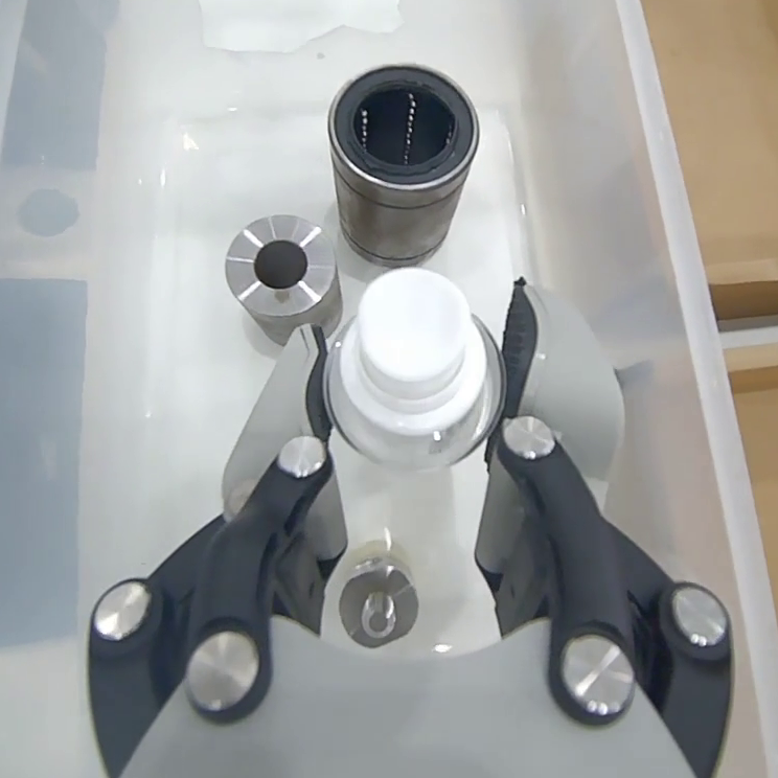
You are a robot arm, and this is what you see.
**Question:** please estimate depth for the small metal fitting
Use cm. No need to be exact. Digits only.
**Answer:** 15

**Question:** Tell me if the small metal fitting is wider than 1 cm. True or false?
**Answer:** True

